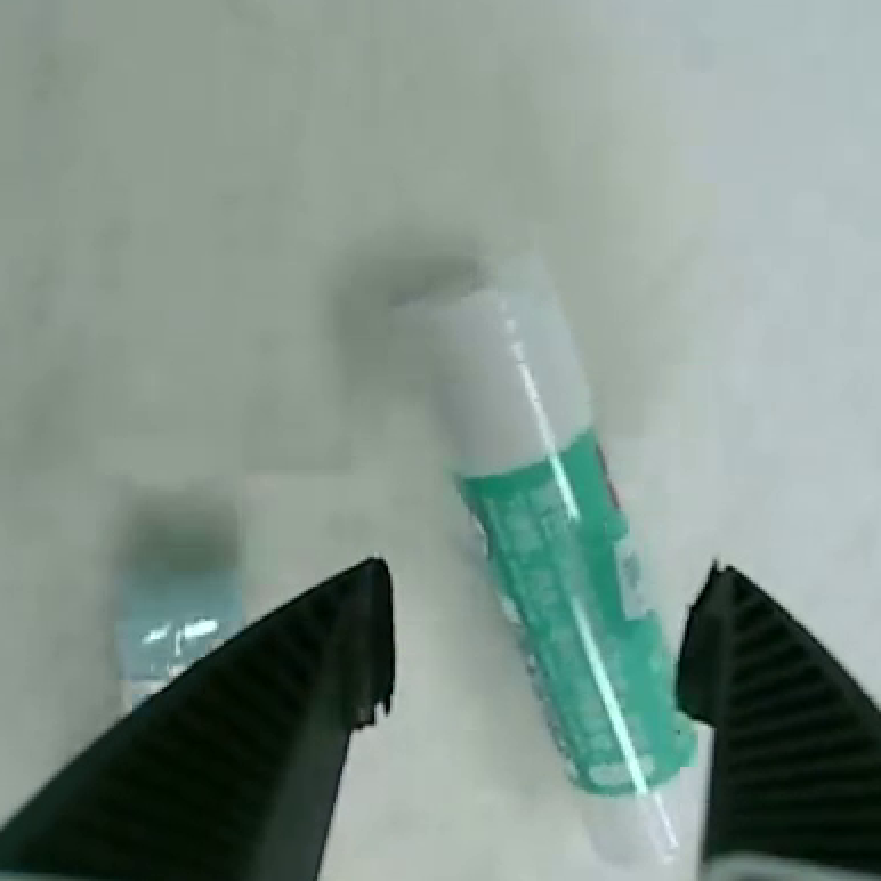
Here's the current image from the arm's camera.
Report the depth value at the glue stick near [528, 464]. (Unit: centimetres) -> 12.8 cm
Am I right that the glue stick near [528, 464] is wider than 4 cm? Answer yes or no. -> no
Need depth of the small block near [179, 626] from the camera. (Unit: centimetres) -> 12.7 cm
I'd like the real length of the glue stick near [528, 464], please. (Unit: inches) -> 3.3 in
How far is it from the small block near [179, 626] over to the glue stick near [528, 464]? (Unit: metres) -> 0.048 m
